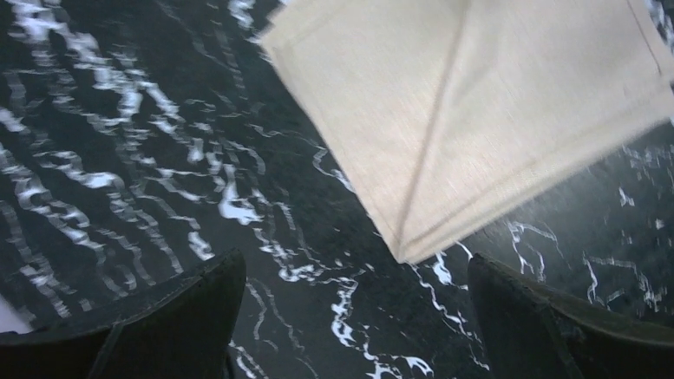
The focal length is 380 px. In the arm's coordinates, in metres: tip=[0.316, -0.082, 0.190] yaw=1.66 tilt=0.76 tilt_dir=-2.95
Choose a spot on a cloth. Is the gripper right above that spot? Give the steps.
Cloth: at (466, 97)
Where the gripper would land: (377, 207)
Error right in the image ≈ 0.071 m
Error up in the image ≈ 0.092 m
Image right, in the arm's axes = (cos(yaw), sin(yaw)) = (cos(1.66), sin(1.66)) = (-0.089, 0.996)
Image up, in the arm's axes = (-sin(yaw), cos(yaw)) = (-0.996, -0.089)
Move = error right × image right + error up × image up = 0.071 × (-0.089, 0.996) + 0.092 × (-0.996, -0.089) = (-0.098, 0.063) m
New position = tip + move = (0.316, -0.082) + (-0.098, 0.063) = (0.218, -0.019) m
Length of the move = √((-0.098)² + 0.063²) = 0.117 m
Lined up (within 0.02 m)? 0.117 ≥ 0.02, so no
